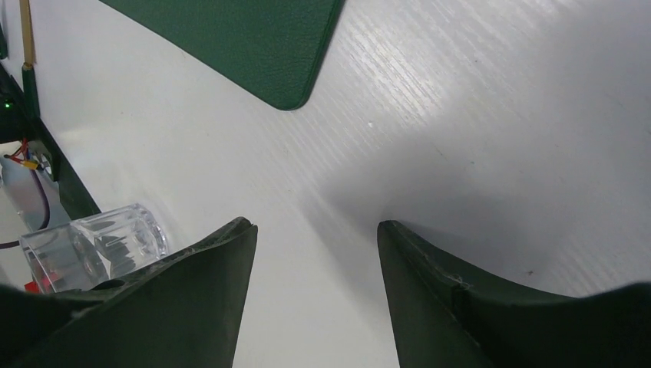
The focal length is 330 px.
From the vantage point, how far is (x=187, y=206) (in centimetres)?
26.8

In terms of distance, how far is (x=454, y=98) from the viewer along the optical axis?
11.7 cm

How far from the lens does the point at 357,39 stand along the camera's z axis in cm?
13.2

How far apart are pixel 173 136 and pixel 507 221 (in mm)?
223

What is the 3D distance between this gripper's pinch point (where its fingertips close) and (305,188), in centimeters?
3.4

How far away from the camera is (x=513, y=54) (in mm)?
102

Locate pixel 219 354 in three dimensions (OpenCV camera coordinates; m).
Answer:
(-0.031, 0.052, 0.099)

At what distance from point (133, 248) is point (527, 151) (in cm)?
31.1

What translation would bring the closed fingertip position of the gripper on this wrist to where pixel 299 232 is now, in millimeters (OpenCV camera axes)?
(-12, 11, 46)

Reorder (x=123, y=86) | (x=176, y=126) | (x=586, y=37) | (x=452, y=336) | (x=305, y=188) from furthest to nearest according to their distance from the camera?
(x=123, y=86) → (x=176, y=126) → (x=305, y=188) → (x=586, y=37) → (x=452, y=336)

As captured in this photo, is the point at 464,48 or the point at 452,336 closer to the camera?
the point at 452,336

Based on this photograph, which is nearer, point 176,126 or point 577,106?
point 577,106

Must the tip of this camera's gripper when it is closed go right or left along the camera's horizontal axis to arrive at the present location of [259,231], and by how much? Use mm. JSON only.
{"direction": "left", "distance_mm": 40}

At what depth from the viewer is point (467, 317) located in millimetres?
63

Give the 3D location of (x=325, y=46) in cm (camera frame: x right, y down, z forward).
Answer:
(0.1, -5.8, 14.2)

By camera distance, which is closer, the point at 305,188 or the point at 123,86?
the point at 305,188

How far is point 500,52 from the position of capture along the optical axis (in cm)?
10.4

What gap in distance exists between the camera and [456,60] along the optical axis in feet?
0.370

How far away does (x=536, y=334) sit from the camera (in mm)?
48

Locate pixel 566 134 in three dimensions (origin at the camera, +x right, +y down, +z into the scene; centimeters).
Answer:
(7.5, -1.5, 10.1)

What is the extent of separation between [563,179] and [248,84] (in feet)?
0.479

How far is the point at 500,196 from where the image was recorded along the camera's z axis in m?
0.119

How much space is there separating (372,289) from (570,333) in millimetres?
137

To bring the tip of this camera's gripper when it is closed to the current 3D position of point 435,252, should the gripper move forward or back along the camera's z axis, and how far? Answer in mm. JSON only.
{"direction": "back", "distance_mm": 51}

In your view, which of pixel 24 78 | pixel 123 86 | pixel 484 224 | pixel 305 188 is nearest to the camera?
pixel 484 224

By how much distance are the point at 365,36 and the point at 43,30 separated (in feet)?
1.205

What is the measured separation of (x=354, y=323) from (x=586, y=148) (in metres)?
0.145
